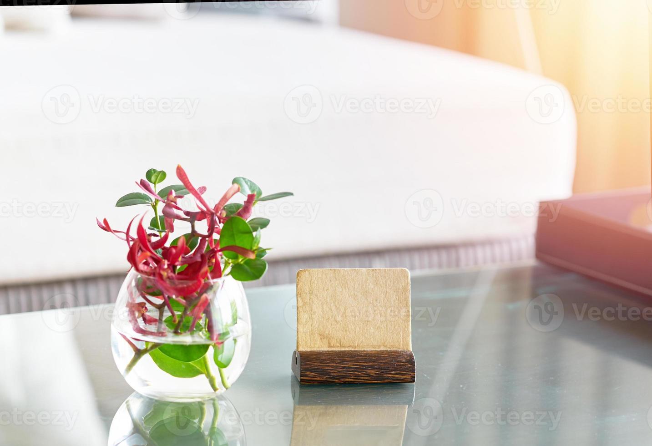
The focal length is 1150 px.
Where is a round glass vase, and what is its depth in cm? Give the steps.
Location: (180, 337)
Opposite edges: (111, 334), (250, 338)
Span in the image = √((250 - 111)² + (338 - 334)²) = 139 px
True span ≈ 9.6 cm
Distance = focal length × true span / span in the image = 1150 × 9.6 / 139 = 79.4 cm
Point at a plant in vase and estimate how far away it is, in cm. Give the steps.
Location: (187, 289)
Opposite edges: (171, 398), (203, 187)
Span in the image = √((203 - 171)² + (398 - 187)²) = 213 px
True span ≈ 14.6 cm
Distance = focal length × true span / span in the image = 1150 × 14.6 / 213 = 78.8 cm
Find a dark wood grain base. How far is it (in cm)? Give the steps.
Location: (353, 366)
Opposite edges: (292, 366), (415, 366)
Span in the image = 415 - 292 = 123 px
True span ≈ 9.1 cm
Distance = focal length × true span / span in the image = 1150 × 9.1 / 123 = 85.1 cm
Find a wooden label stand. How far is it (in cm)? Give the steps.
Location: (353, 326)
Opposite edges: (297, 326), (411, 325)
Span in the image = √((411 - 297)² + (326 - 325)²) = 114 px
True span ≈ 8.6 cm
Distance = focal length × true span / span in the image = 1150 × 8.6 / 114 = 86.8 cm
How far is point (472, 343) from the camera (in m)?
0.97
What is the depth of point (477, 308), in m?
1.06
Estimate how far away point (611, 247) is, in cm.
114.9
